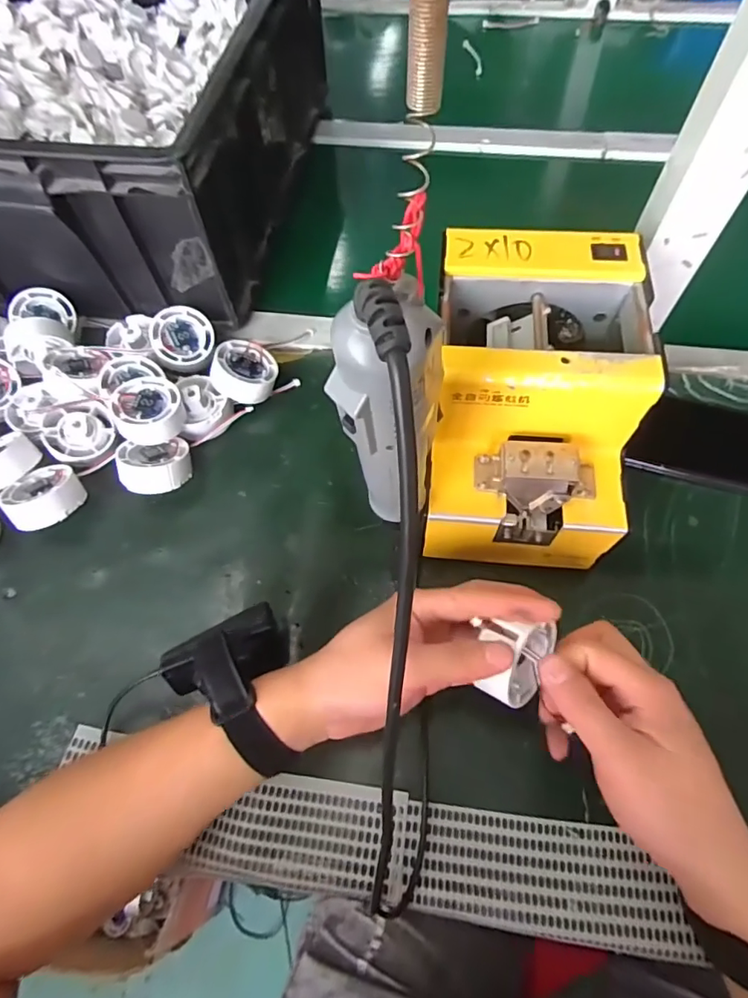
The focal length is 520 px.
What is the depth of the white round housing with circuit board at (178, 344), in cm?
47.9
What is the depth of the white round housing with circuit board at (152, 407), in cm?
42.4
